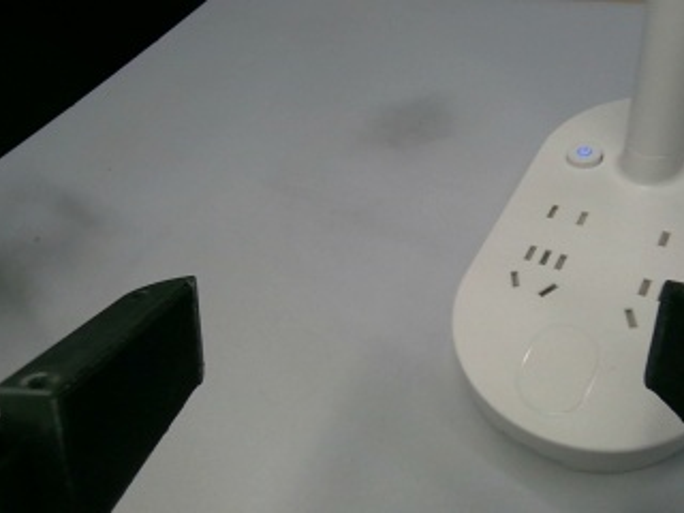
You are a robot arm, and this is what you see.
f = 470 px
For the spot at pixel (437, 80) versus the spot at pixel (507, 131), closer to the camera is the spot at pixel (507, 131).
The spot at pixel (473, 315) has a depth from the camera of 0.18 meters.
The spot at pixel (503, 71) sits 0.31 meters from the camera.
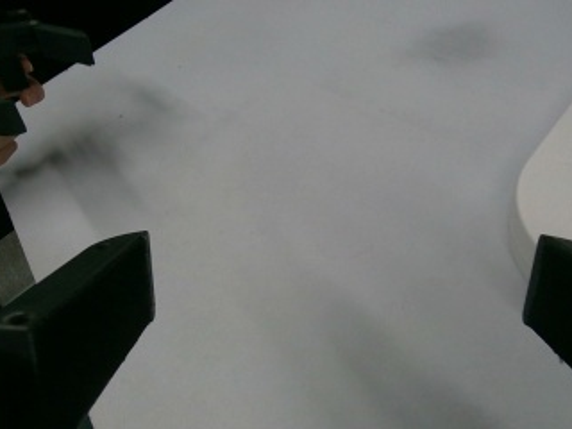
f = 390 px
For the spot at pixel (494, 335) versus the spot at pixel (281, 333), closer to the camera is the spot at pixel (494, 335).
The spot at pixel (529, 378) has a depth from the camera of 0.15 meters.
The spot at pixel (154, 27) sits 0.50 meters from the camera.
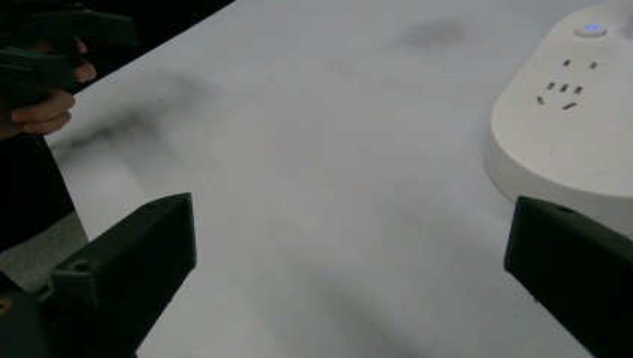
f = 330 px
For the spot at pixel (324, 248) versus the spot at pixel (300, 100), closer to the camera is the spot at pixel (324, 248).
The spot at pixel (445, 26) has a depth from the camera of 0.31 meters.
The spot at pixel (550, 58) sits 0.20 meters from the camera.
